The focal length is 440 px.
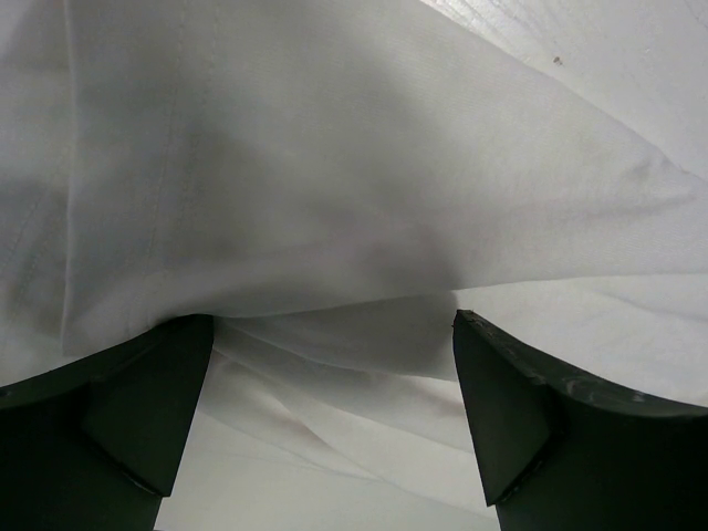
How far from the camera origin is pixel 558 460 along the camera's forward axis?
2.90 inches

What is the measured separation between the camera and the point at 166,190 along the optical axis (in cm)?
12.0

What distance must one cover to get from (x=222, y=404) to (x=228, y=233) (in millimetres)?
83

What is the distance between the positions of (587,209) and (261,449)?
17.5 cm

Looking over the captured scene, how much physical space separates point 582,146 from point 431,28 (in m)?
0.062

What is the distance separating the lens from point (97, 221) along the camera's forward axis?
122 millimetres

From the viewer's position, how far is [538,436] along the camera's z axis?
0.081 m

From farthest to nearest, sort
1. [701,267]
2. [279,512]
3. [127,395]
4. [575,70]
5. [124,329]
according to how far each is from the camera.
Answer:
1. [279,512]
2. [701,267]
3. [124,329]
4. [575,70]
5. [127,395]

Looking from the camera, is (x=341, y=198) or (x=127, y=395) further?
(x=341, y=198)

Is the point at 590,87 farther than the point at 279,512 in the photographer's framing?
No

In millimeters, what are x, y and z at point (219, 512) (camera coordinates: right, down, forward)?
(-71, 138, 244)

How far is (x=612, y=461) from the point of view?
0.192 feet

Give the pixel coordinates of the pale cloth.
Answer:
[332, 166]

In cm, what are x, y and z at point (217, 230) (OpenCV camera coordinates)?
(-3.8, -1.2, 12.8)

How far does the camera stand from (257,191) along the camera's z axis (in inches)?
4.87

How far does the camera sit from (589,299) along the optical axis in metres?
0.174

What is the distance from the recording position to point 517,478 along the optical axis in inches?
3.62

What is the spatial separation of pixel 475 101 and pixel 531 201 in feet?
0.129
